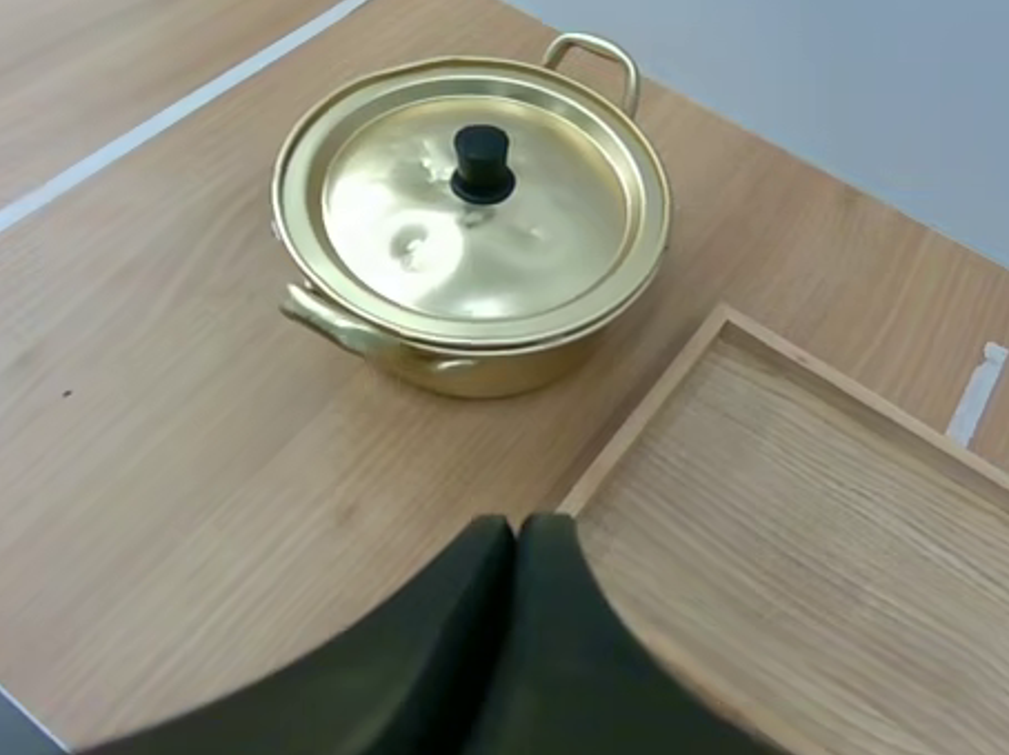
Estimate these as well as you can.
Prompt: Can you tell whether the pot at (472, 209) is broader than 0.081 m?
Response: Yes

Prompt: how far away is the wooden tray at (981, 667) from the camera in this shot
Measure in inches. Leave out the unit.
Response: 13.6

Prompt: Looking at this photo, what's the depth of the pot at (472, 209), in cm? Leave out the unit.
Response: 36.0

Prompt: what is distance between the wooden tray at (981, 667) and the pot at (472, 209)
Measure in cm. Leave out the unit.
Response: 27.9

